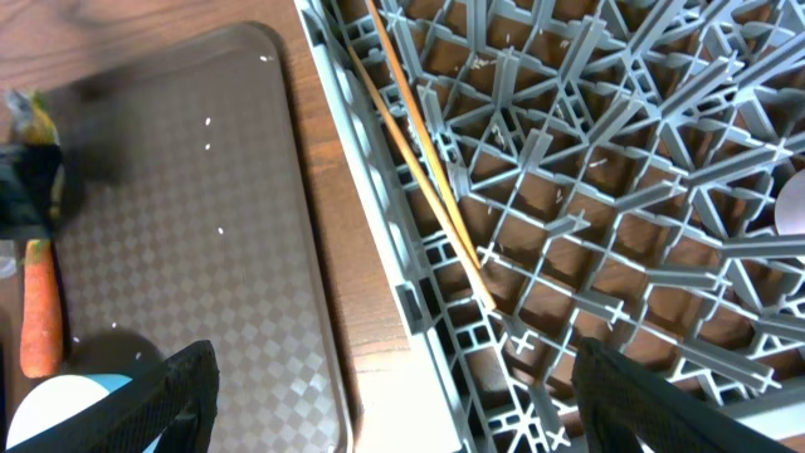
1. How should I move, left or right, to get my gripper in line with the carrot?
left
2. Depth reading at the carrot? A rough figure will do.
approx. 36 centimeters
